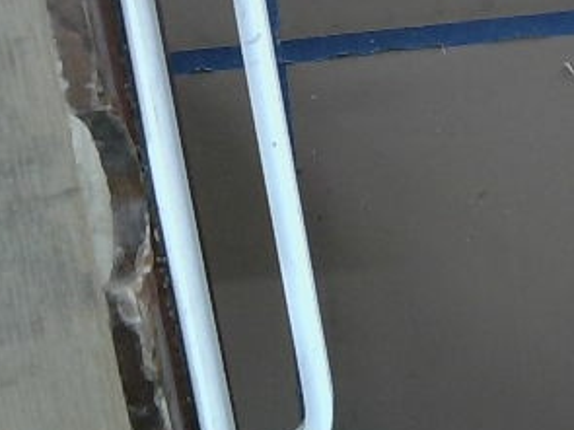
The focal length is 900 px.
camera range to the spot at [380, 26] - 36.4 cm
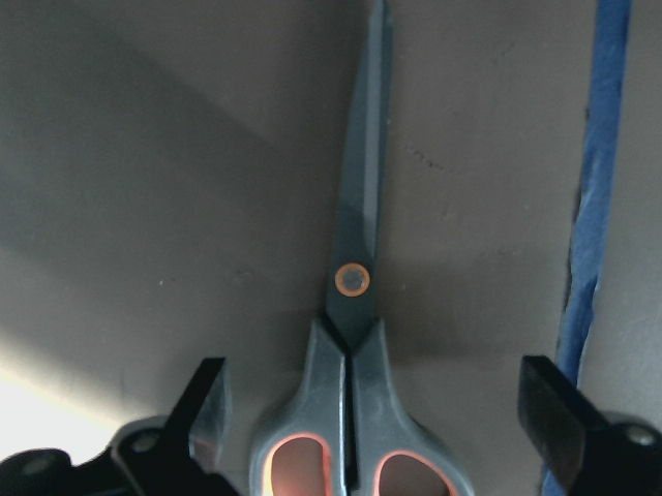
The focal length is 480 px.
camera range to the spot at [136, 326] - 15.8 cm
